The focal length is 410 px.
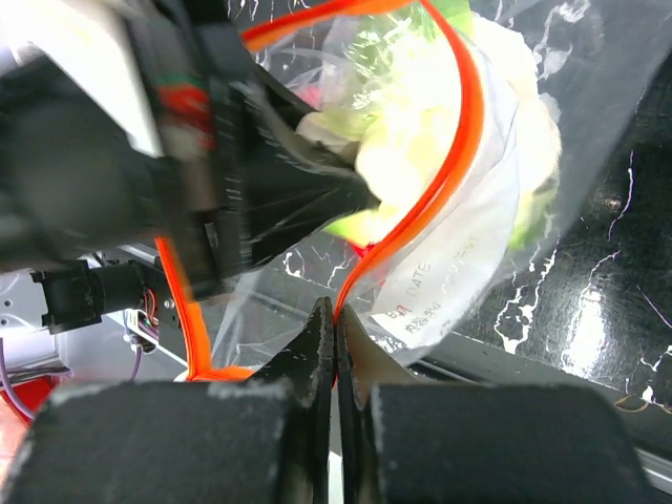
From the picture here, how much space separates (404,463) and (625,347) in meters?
0.293

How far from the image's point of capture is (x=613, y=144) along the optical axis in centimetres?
24.9

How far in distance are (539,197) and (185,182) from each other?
24.3cm

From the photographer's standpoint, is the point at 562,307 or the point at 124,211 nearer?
the point at 124,211

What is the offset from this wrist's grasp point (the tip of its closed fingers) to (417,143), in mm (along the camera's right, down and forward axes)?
(34, -67, 25)

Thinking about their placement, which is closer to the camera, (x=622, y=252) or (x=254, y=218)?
(x=254, y=218)

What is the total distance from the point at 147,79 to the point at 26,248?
6.4cm

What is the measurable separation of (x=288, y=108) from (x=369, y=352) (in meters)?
0.106

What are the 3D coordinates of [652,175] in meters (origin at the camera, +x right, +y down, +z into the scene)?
(0.185, -0.048, 0.240)

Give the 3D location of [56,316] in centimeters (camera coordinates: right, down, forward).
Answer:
(-31.2, 6.6, 44.8)

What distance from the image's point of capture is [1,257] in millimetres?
116

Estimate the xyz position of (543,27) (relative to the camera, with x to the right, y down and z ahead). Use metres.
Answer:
(0.131, -0.147, 0.262)

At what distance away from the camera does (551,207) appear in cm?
27.3

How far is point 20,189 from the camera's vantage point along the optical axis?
10.7cm

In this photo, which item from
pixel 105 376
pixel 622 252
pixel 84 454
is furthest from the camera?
pixel 105 376

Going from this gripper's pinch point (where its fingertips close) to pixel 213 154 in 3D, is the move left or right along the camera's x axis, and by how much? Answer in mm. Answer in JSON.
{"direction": "left", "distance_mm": 32}

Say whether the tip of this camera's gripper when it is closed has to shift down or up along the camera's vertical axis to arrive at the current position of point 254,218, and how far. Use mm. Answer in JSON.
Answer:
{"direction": "up", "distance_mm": 34}

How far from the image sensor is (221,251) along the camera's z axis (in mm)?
146

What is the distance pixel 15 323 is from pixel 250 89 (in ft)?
1.477

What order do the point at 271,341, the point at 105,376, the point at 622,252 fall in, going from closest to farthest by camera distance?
the point at 622,252 → the point at 271,341 → the point at 105,376

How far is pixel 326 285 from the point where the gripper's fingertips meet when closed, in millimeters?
243

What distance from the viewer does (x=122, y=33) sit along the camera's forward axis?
0.092 metres

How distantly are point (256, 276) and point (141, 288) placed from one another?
8.27 inches

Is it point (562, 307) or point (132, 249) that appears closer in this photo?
point (562, 307)

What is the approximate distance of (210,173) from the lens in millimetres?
115

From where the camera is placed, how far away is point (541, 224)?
27.8 centimetres

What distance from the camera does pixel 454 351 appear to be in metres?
0.329
